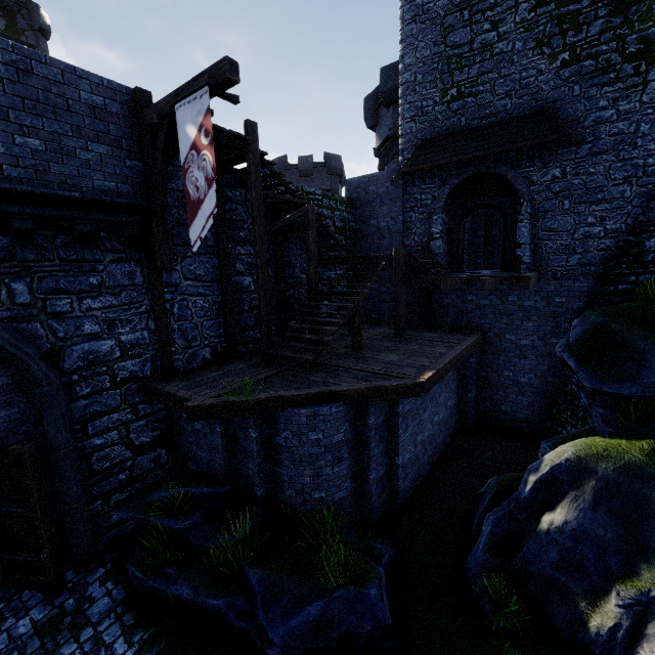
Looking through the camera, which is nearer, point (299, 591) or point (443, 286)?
point (299, 591)

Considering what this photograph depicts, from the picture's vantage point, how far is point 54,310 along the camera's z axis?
7020 mm

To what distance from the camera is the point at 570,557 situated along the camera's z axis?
5.84 m

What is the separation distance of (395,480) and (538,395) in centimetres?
741

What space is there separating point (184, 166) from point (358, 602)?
8.69m

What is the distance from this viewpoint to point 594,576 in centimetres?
557

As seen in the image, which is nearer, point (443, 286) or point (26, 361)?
point (26, 361)

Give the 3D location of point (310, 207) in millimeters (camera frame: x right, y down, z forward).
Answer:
(-548, -3904, 10633)

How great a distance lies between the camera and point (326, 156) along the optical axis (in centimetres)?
3136

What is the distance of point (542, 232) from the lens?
38.7 feet

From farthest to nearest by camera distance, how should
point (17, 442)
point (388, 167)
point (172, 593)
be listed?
point (388, 167)
point (17, 442)
point (172, 593)

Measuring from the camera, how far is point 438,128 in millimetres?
13250

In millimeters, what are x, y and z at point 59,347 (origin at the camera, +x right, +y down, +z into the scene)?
(-5832, 435, 7137)

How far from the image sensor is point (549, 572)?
5934 mm

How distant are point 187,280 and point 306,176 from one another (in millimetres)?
26271

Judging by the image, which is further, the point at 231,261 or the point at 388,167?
the point at 388,167

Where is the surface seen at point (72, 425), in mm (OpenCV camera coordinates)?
(-5708, 2185, 7320)

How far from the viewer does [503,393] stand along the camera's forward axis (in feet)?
43.9

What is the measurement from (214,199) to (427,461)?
9.86 meters

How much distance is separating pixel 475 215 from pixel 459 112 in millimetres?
6472

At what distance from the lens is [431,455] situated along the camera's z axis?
36.4ft

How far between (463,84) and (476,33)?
1.60m

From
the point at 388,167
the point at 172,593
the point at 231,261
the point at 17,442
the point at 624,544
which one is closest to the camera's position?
the point at 624,544
